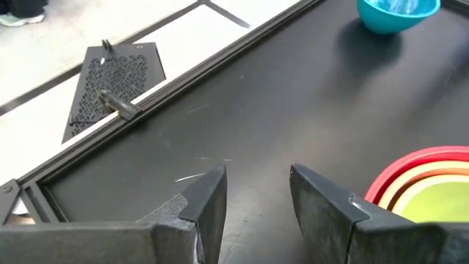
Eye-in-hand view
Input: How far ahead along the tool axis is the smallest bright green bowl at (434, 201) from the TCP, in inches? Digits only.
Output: 3.5
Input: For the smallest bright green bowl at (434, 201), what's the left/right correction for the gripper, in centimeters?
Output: 17.6 to the right
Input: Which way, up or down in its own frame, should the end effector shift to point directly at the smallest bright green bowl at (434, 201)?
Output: down
